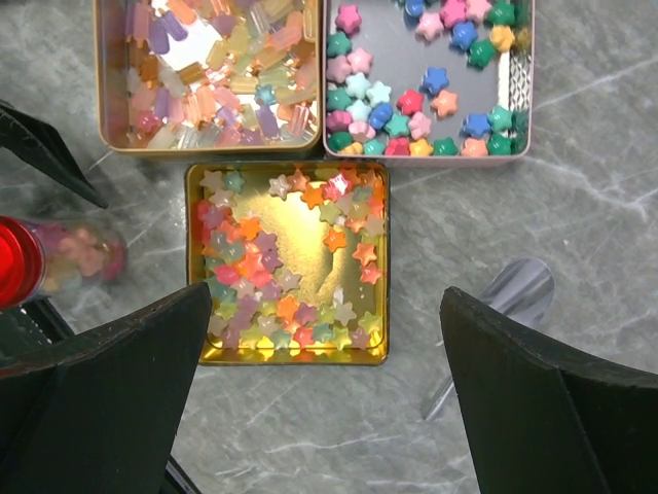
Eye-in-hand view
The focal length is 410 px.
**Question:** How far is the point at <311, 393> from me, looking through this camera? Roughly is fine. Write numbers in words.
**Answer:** Thirty-nine centimetres

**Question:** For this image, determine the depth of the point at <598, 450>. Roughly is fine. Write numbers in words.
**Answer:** Six centimetres

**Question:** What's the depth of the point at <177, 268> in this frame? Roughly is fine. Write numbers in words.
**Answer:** Thirty-nine centimetres

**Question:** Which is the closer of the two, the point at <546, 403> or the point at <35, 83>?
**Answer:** The point at <546, 403>

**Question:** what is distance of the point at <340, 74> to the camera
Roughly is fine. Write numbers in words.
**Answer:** Thirty-six centimetres

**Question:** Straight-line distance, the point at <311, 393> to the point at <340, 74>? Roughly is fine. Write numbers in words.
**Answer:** Thirty centimetres

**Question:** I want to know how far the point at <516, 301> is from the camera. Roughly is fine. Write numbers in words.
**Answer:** Thirty-six centimetres

